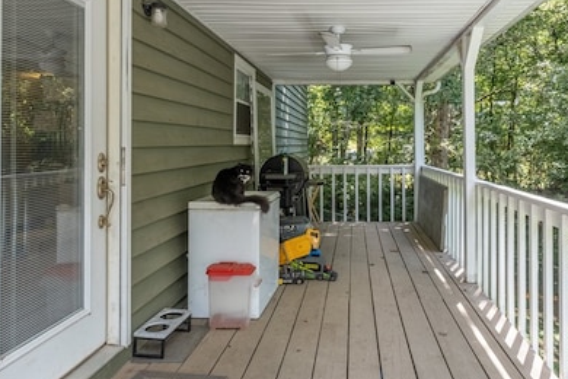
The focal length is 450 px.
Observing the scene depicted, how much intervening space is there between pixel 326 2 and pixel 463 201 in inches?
86.5

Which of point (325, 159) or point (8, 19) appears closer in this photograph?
point (8, 19)

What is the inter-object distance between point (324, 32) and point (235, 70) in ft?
4.65

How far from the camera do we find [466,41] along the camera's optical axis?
12.2 feet

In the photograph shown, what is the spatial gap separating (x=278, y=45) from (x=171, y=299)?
2662 mm

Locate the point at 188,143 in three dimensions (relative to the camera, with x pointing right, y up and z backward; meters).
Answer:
(-0.71, 0.36, -3.60)

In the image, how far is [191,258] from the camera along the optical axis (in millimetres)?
3325

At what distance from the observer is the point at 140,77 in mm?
2835

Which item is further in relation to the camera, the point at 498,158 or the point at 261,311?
the point at 498,158

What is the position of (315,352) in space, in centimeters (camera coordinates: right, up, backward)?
(20, -93, -271)

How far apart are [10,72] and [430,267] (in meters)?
3.72

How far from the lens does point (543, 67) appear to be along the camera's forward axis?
800cm

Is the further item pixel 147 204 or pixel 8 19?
pixel 147 204

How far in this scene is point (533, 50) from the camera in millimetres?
8977

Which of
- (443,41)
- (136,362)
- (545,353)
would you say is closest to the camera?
(545,353)

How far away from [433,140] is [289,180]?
9007 millimetres

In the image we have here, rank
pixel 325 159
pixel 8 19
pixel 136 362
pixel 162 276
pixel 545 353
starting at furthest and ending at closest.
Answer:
pixel 325 159 → pixel 162 276 → pixel 136 362 → pixel 545 353 → pixel 8 19

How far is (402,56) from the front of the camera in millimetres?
4949

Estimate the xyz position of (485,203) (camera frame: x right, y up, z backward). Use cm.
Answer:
(162, -11, -345)

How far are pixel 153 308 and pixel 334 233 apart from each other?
342 cm

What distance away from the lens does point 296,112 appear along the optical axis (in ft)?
31.2

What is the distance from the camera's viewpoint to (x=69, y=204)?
7.79ft

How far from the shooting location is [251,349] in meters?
2.81
